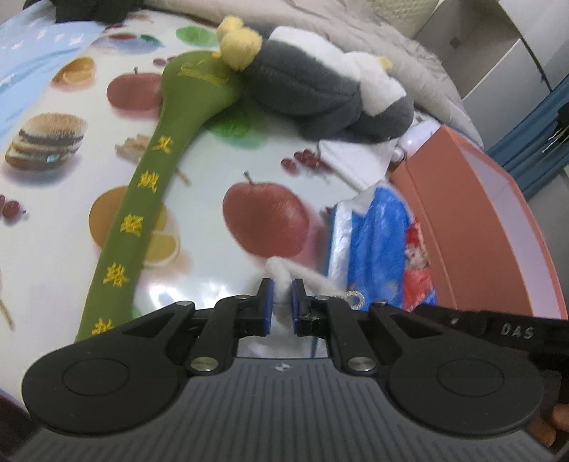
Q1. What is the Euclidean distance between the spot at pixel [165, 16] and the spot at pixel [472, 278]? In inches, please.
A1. 26

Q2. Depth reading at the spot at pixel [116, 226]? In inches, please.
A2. 6

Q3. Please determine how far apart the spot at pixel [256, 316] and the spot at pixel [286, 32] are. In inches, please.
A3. 13

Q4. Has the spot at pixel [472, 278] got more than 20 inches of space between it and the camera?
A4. no

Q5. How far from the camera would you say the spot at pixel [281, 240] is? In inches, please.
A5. 9

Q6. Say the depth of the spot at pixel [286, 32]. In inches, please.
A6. 11

